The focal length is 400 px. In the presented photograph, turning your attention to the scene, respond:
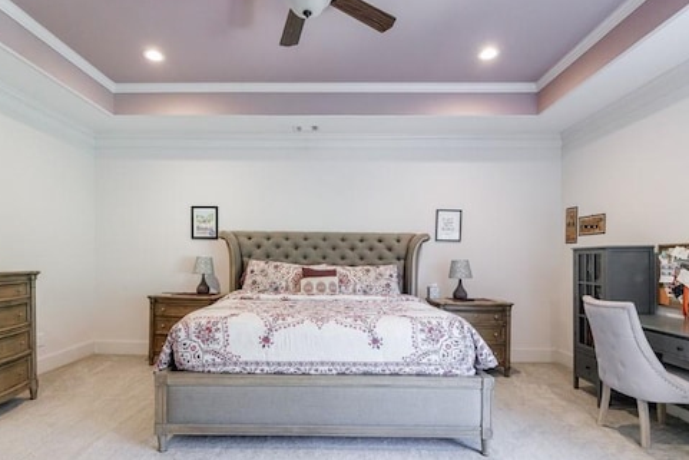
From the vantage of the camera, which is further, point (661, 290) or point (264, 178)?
point (264, 178)

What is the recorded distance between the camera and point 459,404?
243 cm

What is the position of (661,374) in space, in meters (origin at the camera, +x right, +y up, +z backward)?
(1.94, -0.90, -2.52)

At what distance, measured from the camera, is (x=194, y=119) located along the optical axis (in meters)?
4.29

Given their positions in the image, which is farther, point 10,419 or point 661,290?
point 661,290

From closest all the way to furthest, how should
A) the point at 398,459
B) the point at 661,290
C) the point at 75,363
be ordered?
the point at 398,459, the point at 661,290, the point at 75,363

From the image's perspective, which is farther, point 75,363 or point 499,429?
point 75,363

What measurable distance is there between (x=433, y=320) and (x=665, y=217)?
2286 mm

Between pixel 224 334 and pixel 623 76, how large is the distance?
3677mm

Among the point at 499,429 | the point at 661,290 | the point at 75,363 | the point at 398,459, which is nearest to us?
the point at 398,459

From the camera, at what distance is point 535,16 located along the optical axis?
3.10m

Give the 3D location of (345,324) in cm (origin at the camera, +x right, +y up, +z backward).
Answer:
(0, -61, -253)

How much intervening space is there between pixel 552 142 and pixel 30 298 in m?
5.57

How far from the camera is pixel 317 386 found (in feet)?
7.83

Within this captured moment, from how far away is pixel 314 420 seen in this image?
2391 millimetres

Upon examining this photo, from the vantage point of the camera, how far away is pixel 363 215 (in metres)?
4.85

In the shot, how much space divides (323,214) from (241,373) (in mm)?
2681

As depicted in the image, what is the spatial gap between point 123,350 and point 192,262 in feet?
4.47

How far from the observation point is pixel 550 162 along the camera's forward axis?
493 centimetres

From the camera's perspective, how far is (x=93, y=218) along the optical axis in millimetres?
4730

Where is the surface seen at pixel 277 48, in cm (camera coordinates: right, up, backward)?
(-58, 154, -347)

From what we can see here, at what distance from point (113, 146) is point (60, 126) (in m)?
0.61

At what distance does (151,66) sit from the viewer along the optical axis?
3778mm
